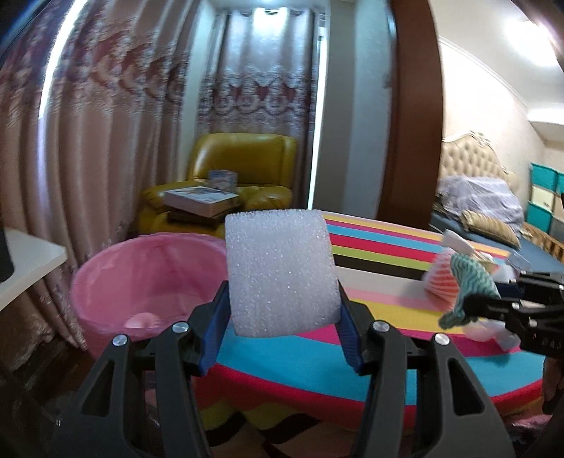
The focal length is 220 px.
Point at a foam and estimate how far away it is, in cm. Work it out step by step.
Pixel: (281, 264)
Endpoints: (228, 276), (335, 268)
Size in the image = √((335 - 228)² + (276 - 268)²) = 107 px
Physical size ≈ 5.0 cm
Depth = focal length · physical size / size in the image = 220 · 5.0 / 107 = 10.3 cm
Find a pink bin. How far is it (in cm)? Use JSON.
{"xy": [145, 283], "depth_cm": 33.8}
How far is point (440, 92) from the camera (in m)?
0.631
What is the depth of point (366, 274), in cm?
34.2
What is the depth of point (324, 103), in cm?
144.6
